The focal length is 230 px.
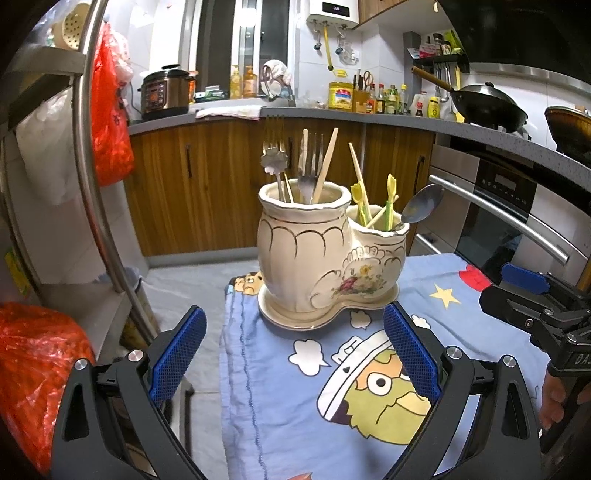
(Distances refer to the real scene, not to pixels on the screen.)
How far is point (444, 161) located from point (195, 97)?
150.4cm

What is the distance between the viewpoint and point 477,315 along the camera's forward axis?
24.9 centimetres

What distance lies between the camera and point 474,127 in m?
0.395

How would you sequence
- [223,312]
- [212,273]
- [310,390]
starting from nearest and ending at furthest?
[310,390], [223,312], [212,273]

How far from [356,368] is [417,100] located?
1.490 meters

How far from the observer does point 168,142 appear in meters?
0.828

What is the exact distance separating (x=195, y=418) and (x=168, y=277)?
2.560ft

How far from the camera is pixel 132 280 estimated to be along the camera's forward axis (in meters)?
0.622

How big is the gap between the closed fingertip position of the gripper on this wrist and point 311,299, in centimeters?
8.7

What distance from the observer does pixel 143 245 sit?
103.8 cm

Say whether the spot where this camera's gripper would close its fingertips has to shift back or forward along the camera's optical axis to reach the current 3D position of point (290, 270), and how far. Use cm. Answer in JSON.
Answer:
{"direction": "forward", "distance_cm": 6.6}

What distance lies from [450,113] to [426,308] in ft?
4.230

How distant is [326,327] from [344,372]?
0.208ft

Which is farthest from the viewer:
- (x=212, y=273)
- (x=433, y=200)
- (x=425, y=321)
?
(x=212, y=273)

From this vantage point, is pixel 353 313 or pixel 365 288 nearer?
pixel 365 288

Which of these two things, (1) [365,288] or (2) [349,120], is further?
(2) [349,120]

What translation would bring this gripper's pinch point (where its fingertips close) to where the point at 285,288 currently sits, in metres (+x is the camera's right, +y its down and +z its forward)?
(-0.010, 0.007, 0.080)

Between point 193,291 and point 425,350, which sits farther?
point 193,291

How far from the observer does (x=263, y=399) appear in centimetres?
17.3

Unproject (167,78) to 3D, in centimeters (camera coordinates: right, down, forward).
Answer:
(-61.5, -79.1, 74.0)

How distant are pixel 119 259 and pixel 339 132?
3.345ft

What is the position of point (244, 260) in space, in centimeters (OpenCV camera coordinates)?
(-28.8, 9.2, 124.4)

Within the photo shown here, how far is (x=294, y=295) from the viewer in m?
0.213

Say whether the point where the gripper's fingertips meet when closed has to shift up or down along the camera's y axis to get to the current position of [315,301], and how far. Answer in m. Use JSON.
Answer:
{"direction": "down", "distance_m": 0.022}

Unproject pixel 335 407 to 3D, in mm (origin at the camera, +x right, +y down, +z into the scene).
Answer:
(36, 151, 169)

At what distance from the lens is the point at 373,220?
0.265 meters

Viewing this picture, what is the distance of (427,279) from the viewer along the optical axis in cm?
32.7
